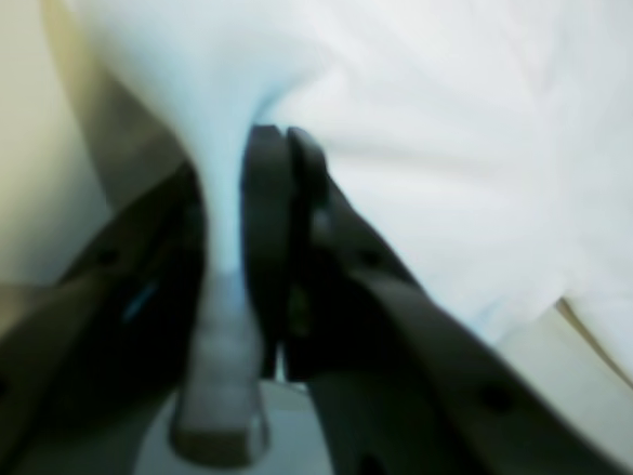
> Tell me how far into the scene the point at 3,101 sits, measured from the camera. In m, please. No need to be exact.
around 0.10 meters
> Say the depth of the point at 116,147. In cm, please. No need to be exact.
around 12 centimeters
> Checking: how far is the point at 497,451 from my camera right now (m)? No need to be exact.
around 0.06 meters
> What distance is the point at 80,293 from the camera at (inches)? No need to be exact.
around 3 inches
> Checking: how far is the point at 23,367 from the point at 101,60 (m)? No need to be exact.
around 0.07 meters
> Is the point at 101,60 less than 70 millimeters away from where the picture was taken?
nope
